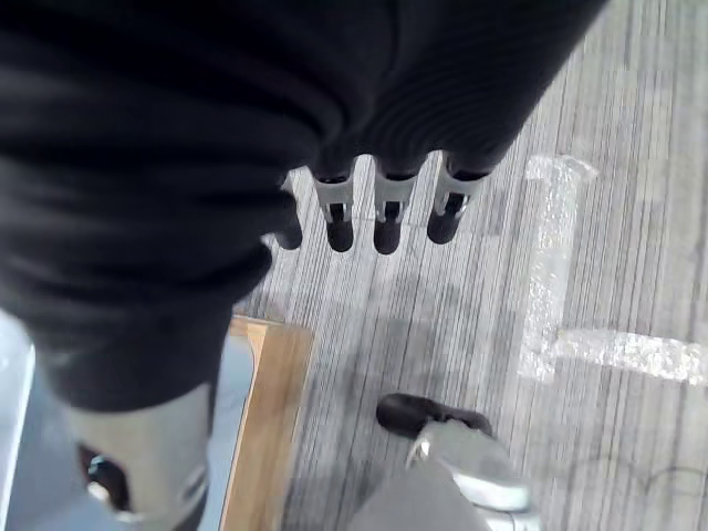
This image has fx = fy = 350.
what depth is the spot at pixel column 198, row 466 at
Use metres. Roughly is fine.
0.09 metres
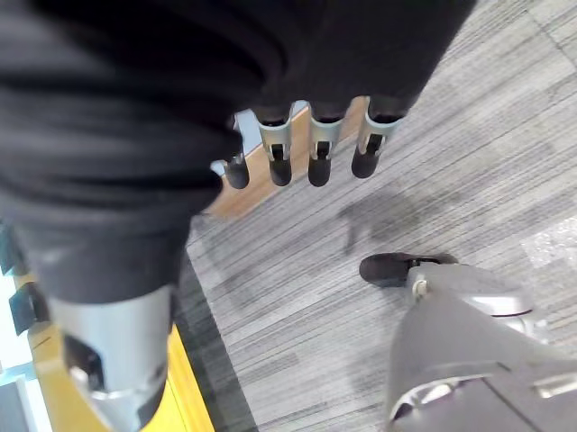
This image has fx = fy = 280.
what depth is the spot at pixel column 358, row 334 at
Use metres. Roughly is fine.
0.64 metres
